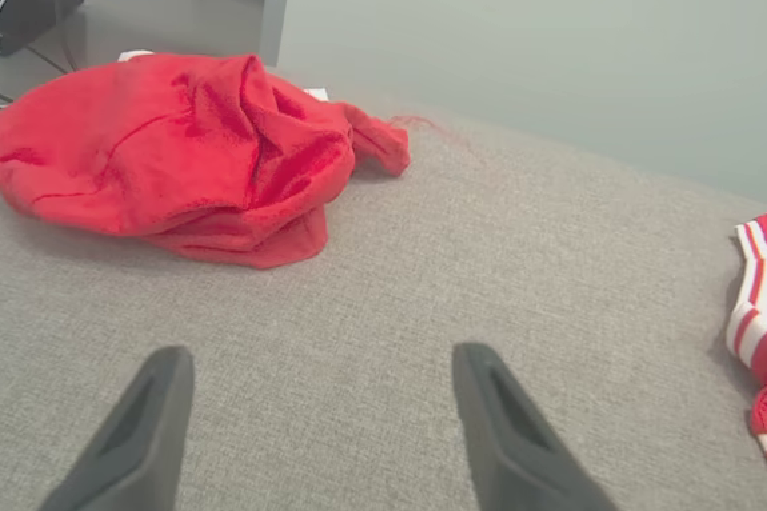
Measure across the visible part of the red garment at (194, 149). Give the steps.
Real size ~ 8.7 cm
Endpoints: (170, 250), (217, 58)
Size in the image = sqrt((217 - 170)**2 + (250 - 58)**2) = 198 px
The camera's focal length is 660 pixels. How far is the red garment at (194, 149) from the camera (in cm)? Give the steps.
Distance from the camera = focal length * real size / size in the image = 660 * 8.7 / 198 = 29.0 cm
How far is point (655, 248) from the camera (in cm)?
36.8
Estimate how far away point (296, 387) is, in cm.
25.0
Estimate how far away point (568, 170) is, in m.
0.445
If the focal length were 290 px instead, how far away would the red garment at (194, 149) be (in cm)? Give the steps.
Distance from the camera = focal length * real size / size in the image = 290 * 8.7 / 198 = 12.7 cm
